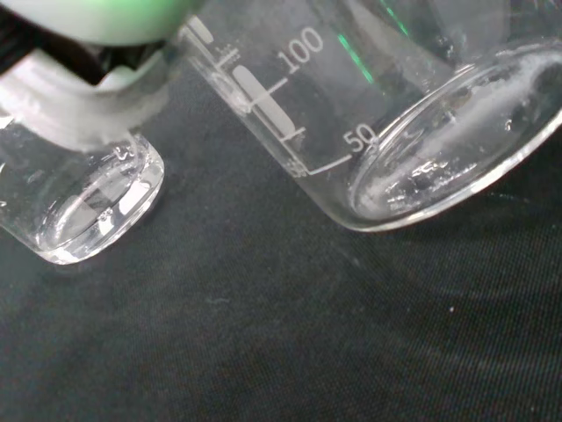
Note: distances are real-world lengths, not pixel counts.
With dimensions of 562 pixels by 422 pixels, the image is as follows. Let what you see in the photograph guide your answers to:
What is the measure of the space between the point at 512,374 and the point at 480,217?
0.038m

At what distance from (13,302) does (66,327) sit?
0.170 feet

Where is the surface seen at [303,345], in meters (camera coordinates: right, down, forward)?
(0.004, 0.029, 0.117)

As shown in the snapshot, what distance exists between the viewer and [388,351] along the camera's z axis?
10.4 centimetres

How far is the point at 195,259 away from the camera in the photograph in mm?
166

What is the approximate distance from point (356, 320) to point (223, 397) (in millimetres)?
34

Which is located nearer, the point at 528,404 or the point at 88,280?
the point at 528,404

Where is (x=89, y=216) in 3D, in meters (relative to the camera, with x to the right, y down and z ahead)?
(-0.073, 0.002, 0.203)

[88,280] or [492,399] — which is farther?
[88,280]

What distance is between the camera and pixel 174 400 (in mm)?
127

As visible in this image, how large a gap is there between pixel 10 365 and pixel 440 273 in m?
0.148

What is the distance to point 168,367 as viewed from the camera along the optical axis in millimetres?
136

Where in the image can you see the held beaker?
[414, 133]

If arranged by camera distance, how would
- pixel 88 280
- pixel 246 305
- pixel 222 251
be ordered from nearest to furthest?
1. pixel 246 305
2. pixel 222 251
3. pixel 88 280

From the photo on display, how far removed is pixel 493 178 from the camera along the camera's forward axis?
12.1 cm

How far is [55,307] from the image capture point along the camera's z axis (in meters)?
0.194

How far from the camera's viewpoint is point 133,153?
0.699 ft

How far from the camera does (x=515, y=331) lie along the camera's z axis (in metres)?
0.093
